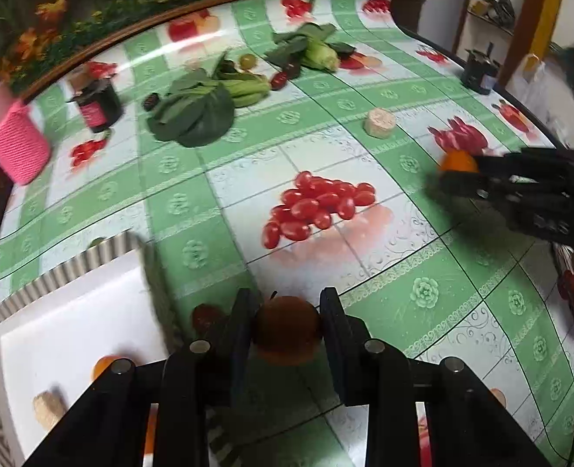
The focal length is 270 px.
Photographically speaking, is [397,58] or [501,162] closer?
[501,162]

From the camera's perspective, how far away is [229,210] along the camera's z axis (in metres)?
0.198

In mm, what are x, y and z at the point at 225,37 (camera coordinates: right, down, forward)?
(-105, -331, 359)

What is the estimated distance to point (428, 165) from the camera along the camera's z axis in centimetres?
21.8

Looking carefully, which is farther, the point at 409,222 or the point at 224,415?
the point at 409,222

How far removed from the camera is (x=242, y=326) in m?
0.093

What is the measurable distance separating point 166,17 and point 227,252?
3.431ft

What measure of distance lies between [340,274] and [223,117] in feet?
0.604

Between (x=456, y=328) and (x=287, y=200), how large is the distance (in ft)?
0.505

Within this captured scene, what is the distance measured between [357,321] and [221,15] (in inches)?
19.15

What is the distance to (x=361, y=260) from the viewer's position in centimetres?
17.5

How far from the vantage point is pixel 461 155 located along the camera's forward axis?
167 millimetres

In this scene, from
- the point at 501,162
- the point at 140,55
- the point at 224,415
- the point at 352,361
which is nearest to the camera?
the point at 352,361

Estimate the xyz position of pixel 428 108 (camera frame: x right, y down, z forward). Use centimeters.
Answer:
(17.3, -15.1, 26.9)

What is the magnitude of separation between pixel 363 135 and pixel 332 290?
0.581 feet

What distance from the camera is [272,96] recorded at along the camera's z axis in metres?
0.277

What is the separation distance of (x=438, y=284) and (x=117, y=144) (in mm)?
341

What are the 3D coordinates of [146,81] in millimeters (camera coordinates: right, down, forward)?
(-220, -237, 330)

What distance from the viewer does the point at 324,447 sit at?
0.377 ft

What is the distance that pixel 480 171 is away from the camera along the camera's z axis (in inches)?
6.59

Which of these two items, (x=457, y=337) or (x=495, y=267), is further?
(x=495, y=267)

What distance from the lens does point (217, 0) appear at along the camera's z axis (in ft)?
2.422

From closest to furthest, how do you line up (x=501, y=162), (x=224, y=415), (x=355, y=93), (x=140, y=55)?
(x=224, y=415)
(x=501, y=162)
(x=355, y=93)
(x=140, y=55)
